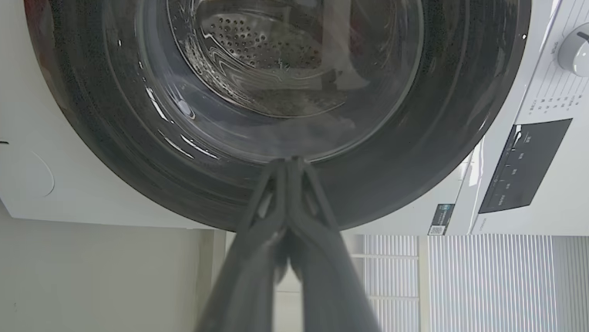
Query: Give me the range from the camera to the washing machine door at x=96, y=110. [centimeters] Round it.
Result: About 42 cm from the camera.
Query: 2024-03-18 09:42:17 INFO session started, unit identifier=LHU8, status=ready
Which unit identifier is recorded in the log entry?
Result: The recorded unit identifier is LHU8.
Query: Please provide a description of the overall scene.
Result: A grey gripper points towards the front of a white appliance that has a round, dark-rimmed glass door with a perforated metal drum behind it. The view is rotated, so the control panel with its dial and dark display appears on the right. A plain wall and pale slatted or ribbed surfaces are visible along the lower part of the view.
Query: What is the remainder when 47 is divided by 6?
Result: The remainder is 5.
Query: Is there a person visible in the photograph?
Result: No, there is not.
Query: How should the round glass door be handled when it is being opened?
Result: It should be pulled gently by its edge or handle so that it swings on its hinge, without striking or forcing the glass.
